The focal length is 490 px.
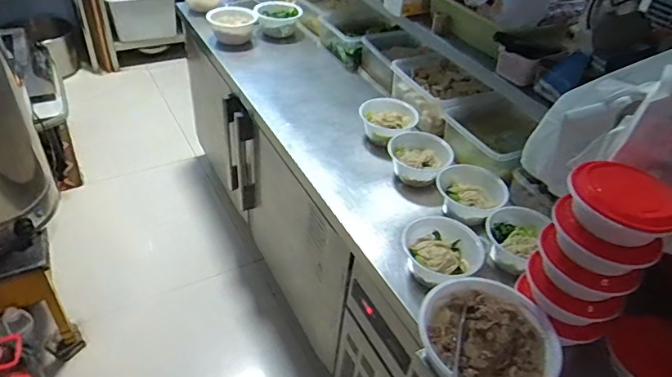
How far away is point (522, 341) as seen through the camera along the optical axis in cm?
91.4

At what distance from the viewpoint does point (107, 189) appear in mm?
2503

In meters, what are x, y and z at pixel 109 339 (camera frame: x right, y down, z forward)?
(-0.882, 0.589, 1.895)

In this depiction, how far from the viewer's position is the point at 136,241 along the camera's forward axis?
2.162m

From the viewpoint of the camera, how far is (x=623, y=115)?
0.941 meters

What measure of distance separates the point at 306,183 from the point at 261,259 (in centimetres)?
93.7

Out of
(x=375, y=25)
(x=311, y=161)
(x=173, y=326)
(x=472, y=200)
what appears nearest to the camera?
(x=472, y=200)

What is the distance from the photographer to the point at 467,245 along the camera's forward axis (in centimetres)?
111.1

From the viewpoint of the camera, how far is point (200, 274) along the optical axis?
2.090 metres

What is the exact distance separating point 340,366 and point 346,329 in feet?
0.657

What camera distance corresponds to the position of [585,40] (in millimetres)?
1271

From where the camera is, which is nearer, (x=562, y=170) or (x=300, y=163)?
(x=562, y=170)

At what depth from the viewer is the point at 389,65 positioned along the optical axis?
1.797 meters

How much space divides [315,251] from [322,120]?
45.5cm

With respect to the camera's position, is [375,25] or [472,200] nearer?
[472,200]

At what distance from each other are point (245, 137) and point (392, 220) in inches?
30.22

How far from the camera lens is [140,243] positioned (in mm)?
2161

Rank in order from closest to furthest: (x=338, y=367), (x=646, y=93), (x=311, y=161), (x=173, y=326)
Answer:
1. (x=646, y=93)
2. (x=311, y=161)
3. (x=338, y=367)
4. (x=173, y=326)

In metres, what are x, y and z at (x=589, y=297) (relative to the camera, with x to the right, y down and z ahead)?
(0.459, 0.198, 0.880)

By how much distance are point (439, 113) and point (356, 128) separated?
0.902ft

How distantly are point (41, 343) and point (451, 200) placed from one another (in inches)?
59.95

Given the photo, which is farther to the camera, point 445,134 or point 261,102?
point 261,102

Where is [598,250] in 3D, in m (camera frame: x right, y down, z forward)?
(0.432, 0.103, 0.800)
